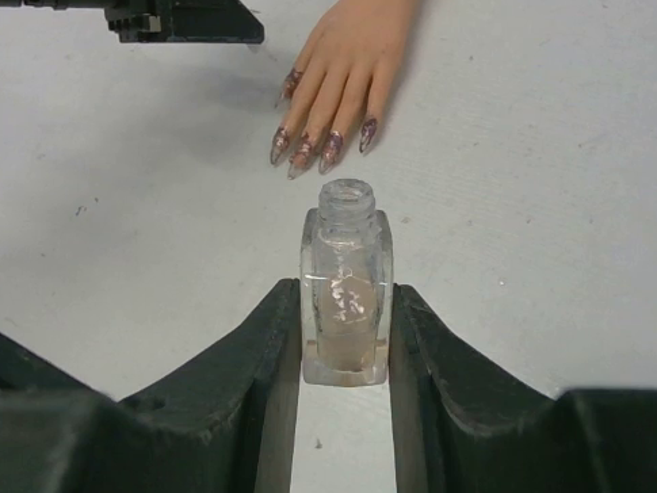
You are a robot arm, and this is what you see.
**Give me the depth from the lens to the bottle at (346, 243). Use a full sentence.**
In this image, the depth of the bottle at (346, 243) is roughly 124 millimetres.

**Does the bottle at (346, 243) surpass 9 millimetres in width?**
Yes.

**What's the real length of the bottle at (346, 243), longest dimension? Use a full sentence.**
The estimate for the length of the bottle at (346, 243) is 46 millimetres.

